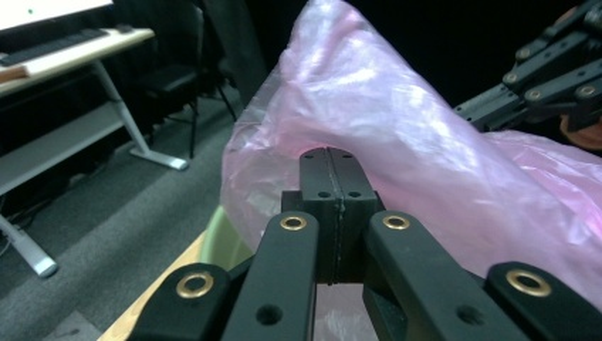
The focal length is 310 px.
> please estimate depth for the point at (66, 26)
about 1.50 metres
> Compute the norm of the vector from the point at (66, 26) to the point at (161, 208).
about 1.01 metres
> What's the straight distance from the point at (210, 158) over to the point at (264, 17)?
about 0.89 metres
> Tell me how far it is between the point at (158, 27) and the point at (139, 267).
about 1.46 metres
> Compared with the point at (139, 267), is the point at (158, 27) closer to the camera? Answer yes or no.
no
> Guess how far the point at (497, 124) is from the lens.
about 0.19 metres
